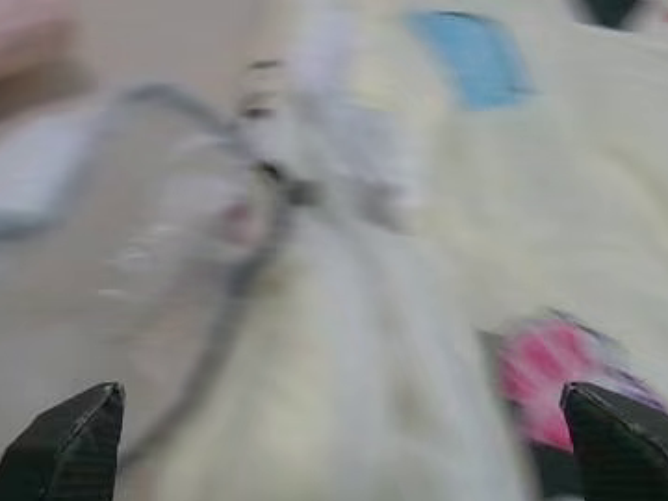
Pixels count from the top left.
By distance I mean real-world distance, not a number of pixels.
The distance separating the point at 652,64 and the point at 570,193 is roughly 13.5 cm.
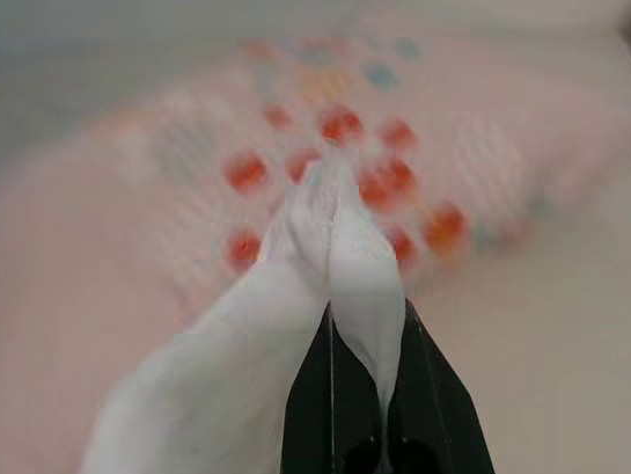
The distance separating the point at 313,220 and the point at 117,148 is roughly 27.6 cm.
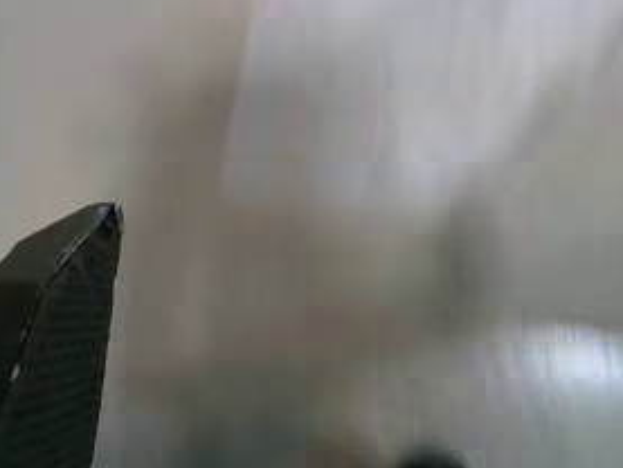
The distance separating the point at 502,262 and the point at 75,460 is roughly 17.9 cm.
